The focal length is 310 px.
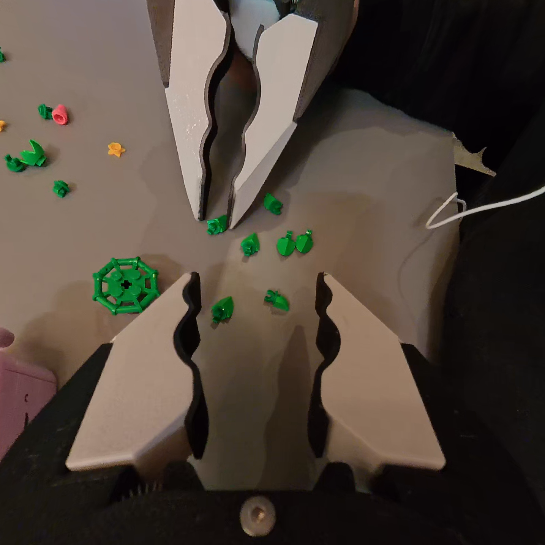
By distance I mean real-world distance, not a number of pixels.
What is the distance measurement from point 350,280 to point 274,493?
15.4 centimetres

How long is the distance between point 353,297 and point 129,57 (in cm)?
23.9

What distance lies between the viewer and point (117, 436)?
6.1 centimetres

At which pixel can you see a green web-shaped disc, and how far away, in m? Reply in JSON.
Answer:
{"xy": [126, 285], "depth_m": 0.142}

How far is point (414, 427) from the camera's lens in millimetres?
66

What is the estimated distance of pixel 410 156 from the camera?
258 millimetres

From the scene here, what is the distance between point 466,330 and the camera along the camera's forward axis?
16.3cm

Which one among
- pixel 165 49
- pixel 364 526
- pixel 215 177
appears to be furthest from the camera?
pixel 215 177

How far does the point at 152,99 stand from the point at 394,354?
0.226 meters

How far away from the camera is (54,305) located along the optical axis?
14.5 centimetres

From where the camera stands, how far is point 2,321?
13.6 cm

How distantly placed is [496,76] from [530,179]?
12.3 cm

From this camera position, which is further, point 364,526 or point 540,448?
point 540,448

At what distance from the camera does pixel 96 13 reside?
247 mm

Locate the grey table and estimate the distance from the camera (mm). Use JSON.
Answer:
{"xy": [76, 219], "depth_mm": 168}

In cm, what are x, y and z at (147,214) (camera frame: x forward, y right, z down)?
(18.0, -7.3, -3.1)

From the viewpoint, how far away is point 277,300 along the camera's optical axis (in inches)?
6.55

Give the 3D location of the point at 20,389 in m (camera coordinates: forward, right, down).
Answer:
(0.101, -0.089, 0.042)

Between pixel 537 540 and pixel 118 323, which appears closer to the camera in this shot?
pixel 537 540
